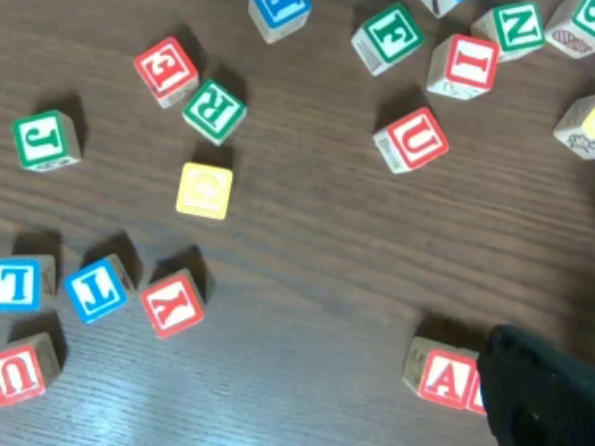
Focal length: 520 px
In image terms, to be aligned with the gripper, the blue block at pixel (16,284) must travel to the right.
With respect to the blue block at pixel (16,284), the yellow block at pixel (204,195) is positioned to the right in the frame.
Toward the blue block at pixel (16,284), the yellow block at pixel (204,195) must move in the image in this vertical direction: down.
